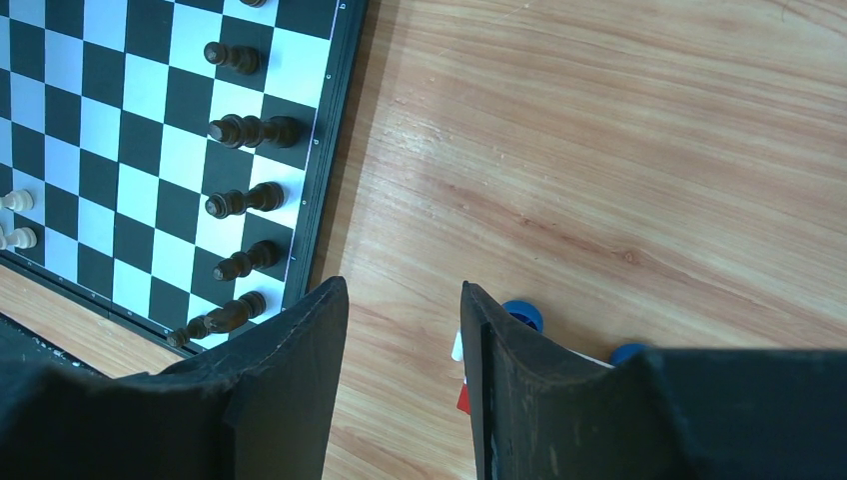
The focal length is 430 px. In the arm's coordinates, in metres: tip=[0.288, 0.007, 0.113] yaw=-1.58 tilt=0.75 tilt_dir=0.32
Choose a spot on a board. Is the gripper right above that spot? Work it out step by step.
Board: at (116, 94)
Where the gripper would land: (461, 239)
Offset right in the picture ≈ -0.226 m
Offset up in the picture ≈ 0.089 m
Picture right, in the arm's axes = (cos(yaw), sin(yaw)) = (cos(-1.58), sin(-1.58)) = (-0.009, -1.000)
Picture up, in the arm's axes = (-sin(yaw), cos(yaw)) = (1.000, -0.009)
Move = offset right × picture right + offset up × picture up = -0.226 × (-0.009, -1.000) + 0.089 × (1.000, -0.009) = (0.091, 0.225) m
Target = tip + move = (0.288, 0.007) + (0.091, 0.225) = (0.379, 0.232) m
Distance to move = √(0.091² + 0.225²) = 0.243 m
Lined up (within 0.02 m)? 0.243 ≥ 0.02, so no
